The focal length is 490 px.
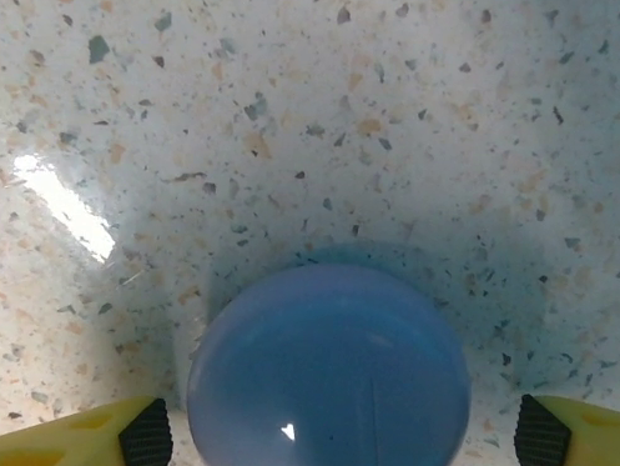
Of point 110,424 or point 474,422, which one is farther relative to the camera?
point 474,422

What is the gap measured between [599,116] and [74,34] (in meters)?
0.090

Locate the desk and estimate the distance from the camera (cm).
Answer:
(308, 84), 8.2 cm

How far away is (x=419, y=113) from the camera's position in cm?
8.4

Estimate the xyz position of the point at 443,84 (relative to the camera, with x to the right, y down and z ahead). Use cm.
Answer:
(2.3, -2.5, 8.2)

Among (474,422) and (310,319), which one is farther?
(474,422)

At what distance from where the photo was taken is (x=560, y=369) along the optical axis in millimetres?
97

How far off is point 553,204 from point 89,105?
8.4cm

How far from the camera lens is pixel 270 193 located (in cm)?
8.8

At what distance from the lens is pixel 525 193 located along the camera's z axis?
0.087 m

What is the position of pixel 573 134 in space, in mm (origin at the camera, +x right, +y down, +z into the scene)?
(47, -18, 84)

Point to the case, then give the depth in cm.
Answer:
(328, 390), 7.8 cm

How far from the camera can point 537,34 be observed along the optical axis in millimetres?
80

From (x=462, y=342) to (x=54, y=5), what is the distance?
0.093 meters

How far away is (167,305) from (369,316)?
40 mm

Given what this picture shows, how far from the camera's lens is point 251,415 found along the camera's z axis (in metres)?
0.080

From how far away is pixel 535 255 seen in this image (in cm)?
9.0

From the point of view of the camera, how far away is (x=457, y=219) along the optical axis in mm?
89
